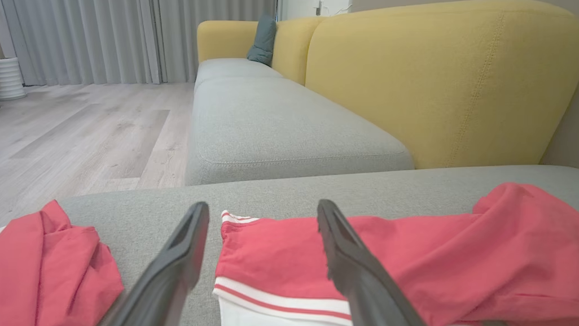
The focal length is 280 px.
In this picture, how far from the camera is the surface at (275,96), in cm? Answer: I'd say 106.8 centimetres.
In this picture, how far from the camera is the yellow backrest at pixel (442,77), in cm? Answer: I'd say 70.1 centimetres.
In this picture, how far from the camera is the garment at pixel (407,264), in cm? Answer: I'd say 21.8 centimetres.
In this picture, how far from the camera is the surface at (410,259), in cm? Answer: I'd say 23.4 centimetres.
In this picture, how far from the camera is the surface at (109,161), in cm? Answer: I'd say 130.6 centimetres.
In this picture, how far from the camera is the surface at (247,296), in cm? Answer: I'd say 19.3 centimetres.
